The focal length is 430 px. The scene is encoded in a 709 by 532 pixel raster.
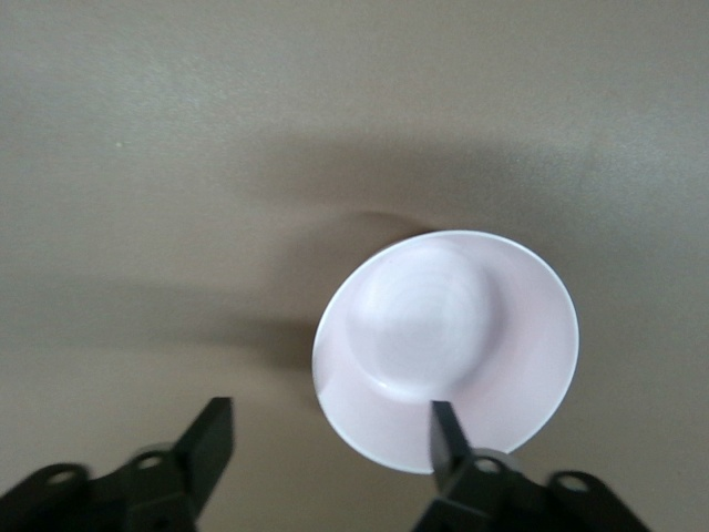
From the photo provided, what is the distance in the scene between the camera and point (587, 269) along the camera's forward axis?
230 millimetres

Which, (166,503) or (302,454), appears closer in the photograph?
(166,503)

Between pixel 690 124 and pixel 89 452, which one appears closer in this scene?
pixel 690 124

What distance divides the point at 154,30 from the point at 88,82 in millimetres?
37

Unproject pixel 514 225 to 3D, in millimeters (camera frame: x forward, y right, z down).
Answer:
(220, 81, -23)

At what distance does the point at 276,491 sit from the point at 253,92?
0.220 meters

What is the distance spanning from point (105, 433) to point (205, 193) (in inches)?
5.74

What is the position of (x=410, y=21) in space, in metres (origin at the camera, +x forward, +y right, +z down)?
(0.191, 0.023, -0.111)

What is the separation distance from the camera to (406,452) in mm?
205

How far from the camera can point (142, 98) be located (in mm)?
190

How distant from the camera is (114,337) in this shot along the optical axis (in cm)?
21.9

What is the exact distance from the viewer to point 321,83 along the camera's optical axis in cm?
19.5

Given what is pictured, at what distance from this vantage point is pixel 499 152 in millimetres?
209

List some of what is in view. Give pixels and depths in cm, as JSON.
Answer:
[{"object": "pale pink bowl", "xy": [443, 345], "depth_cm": 23.0}]

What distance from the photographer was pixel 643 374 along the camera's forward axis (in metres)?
0.251

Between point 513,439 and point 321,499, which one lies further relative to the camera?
point 321,499

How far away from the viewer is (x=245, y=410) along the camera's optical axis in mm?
237
